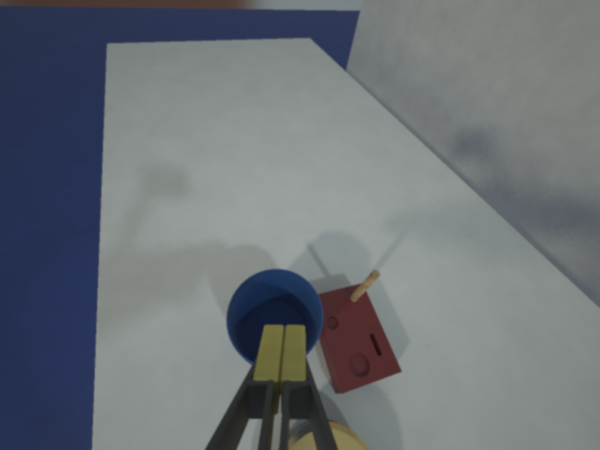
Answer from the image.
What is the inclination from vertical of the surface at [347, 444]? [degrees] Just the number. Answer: 90
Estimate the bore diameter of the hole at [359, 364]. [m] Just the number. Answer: 0.019
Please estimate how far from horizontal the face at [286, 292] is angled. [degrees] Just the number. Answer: 85
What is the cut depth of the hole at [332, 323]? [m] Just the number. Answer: 0.005
